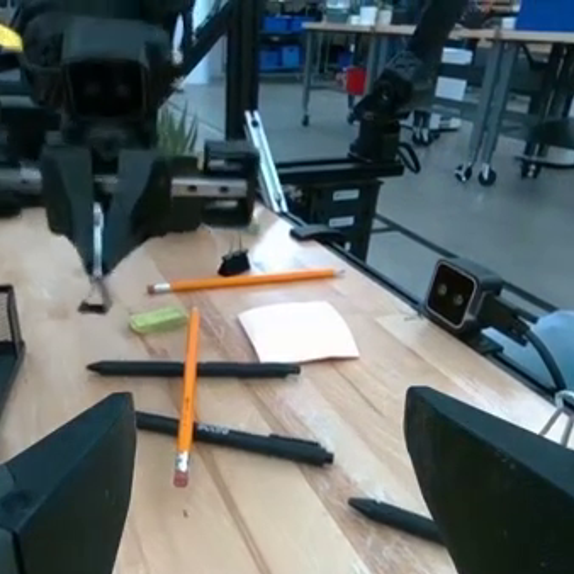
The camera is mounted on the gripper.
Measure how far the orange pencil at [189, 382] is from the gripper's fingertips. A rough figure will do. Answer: 24 centimeters
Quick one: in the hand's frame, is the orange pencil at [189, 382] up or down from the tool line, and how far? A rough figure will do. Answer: down 11 centimeters
